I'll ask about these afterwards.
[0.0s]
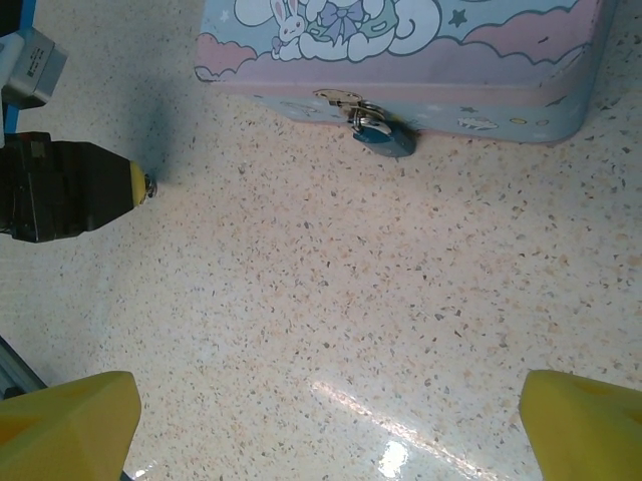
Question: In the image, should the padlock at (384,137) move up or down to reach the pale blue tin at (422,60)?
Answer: up

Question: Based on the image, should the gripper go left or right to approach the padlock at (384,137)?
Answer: right

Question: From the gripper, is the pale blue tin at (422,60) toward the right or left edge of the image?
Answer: right

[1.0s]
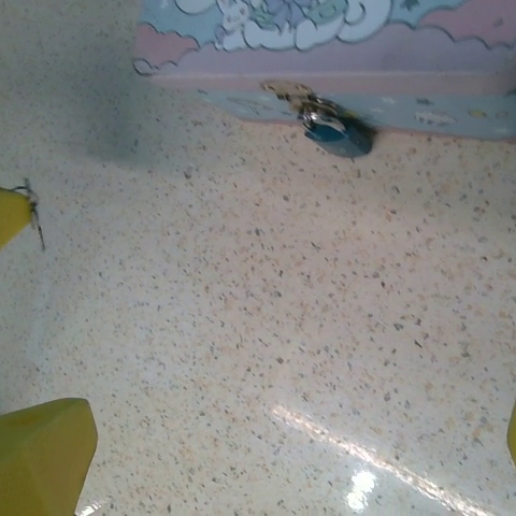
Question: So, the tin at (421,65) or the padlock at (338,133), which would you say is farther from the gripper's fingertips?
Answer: the padlock

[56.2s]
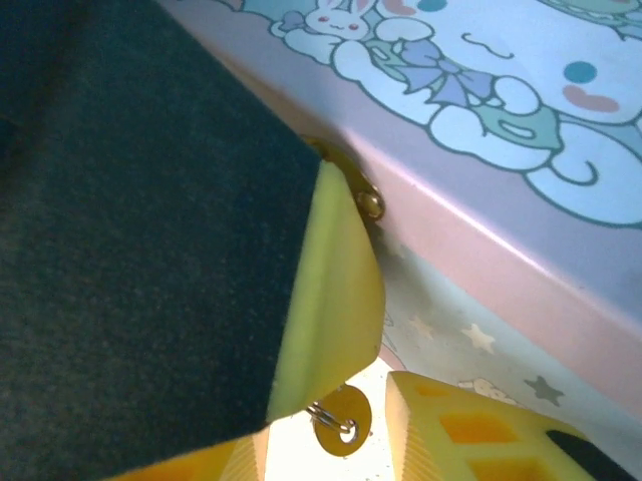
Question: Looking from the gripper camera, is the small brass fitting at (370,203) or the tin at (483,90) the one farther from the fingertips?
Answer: the tin

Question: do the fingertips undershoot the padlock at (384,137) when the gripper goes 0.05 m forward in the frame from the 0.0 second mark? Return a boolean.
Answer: true

